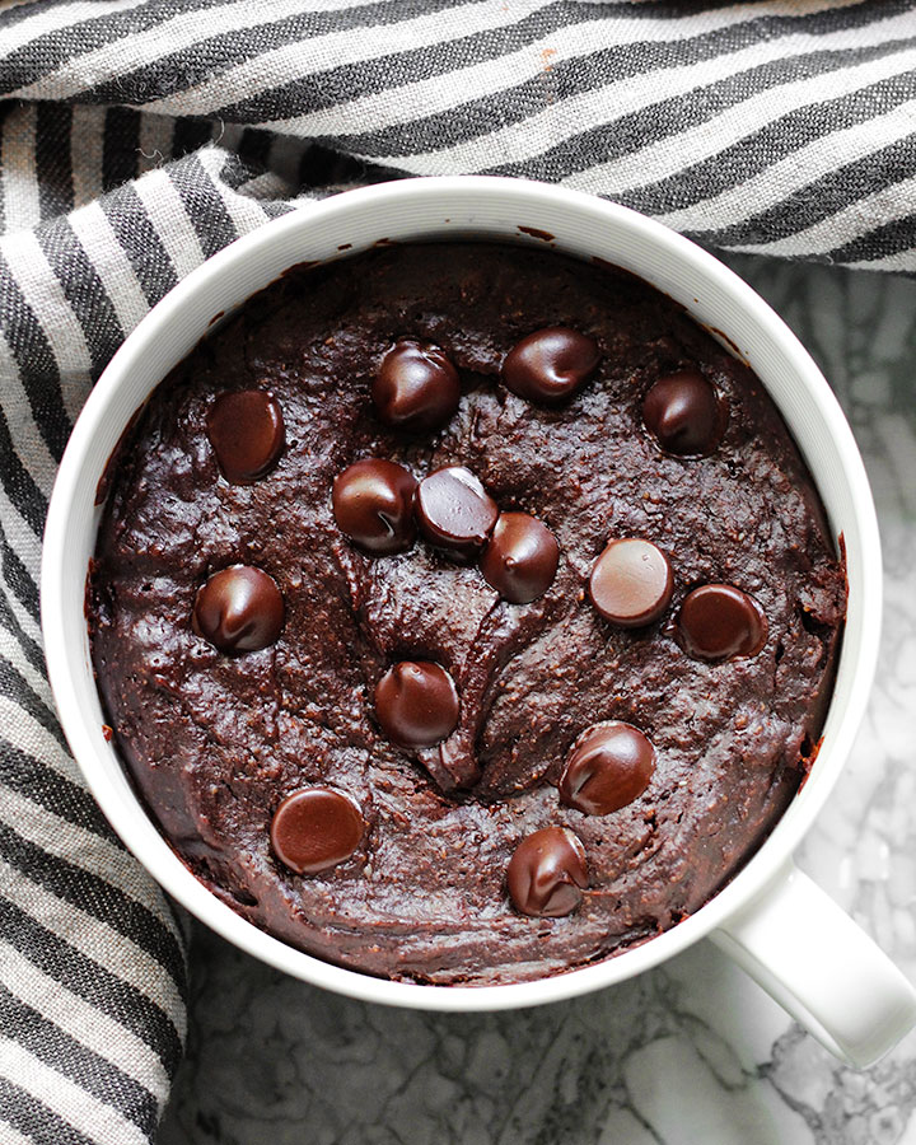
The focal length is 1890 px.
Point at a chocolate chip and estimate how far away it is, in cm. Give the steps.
Pixel: (607, 769)
Endpoints: (569, 805), (643, 734)
Size in the image = √((643 − 569)² + (805 − 734)²) = 103 px
Physical size ≈ 1.2 cm
Depth = focal length × physical size ÷ size in the image = 1890 × 1.2 ÷ 103 = 22.0 cm
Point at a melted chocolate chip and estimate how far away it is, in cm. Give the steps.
Pixel: (375, 505)
Endpoints: (359, 461), (392, 552)
Size in the image = √((392 − 359)² + (552 − 461)²) = 97 px
Physical size ≈ 1.1 cm
Depth = focal length × physical size ÷ size in the image = 1890 × 1.1 ÷ 97 = 21.4 cm
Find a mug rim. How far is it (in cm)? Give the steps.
Pixel: (73, 659)
Endpoints: (423, 182), (480, 1009)
Size in the image = √((480 − 423)² + (1009 − 182)²) = 829 px
Physical size ≈ 9.2 cm
Depth = focal length × physical size ÷ size in the image = 1890 × 9.2 ÷ 829 = 21.0 cm
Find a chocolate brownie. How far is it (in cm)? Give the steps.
Pixel: (466, 610)
Endpoints: (135, 431), (791, 793)
Size in the image = √((791 − 135)² + (793 − 431)²) = 749 px
Physical size ≈ 8.7 cm
Depth = focal length × physical size ÷ size in the image = 1890 × 8.7 ÷ 749 = 22.0 cm
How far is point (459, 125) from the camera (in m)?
0.240
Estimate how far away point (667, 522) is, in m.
0.221
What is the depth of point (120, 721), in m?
0.220
